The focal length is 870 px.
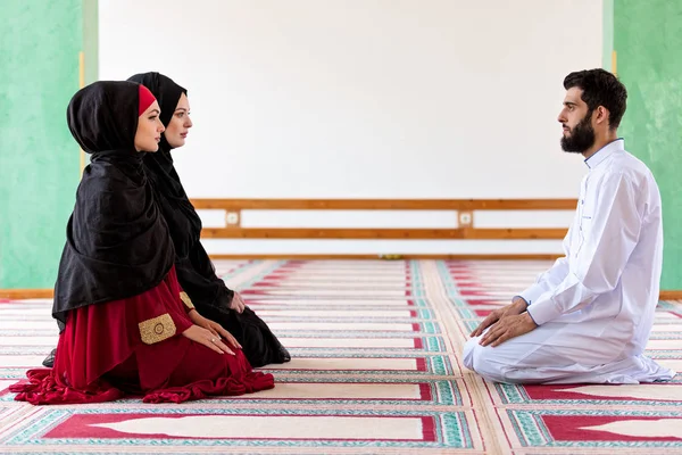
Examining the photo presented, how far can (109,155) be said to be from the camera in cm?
259

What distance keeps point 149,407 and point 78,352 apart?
0.28 meters

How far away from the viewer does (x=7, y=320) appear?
14.2 ft

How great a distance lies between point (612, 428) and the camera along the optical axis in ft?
7.48

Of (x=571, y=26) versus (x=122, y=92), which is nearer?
(x=122, y=92)

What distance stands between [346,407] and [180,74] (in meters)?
6.16

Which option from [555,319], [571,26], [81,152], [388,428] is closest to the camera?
[388,428]

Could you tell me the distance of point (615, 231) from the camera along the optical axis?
2.69 m

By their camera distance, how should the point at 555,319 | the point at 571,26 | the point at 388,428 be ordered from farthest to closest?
the point at 571,26 > the point at 555,319 > the point at 388,428

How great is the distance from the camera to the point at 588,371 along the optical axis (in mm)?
2805

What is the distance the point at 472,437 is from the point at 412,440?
16cm

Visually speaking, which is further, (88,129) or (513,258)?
(513,258)

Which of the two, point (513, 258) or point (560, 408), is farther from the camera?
point (513, 258)

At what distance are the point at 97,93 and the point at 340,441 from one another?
4.03 feet

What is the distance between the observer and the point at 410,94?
8.07 m

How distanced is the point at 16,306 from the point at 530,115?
4981mm

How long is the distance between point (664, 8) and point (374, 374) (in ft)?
10.8

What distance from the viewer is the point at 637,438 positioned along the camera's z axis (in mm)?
2189

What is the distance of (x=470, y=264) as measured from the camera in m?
7.71

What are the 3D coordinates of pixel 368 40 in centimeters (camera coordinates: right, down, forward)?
(26, -173, 806)

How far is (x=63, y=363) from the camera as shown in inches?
104

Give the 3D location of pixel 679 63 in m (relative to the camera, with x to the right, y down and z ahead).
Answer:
(1.98, -0.96, 5.10)

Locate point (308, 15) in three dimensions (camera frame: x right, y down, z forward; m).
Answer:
(-0.30, -1.97, 8.09)
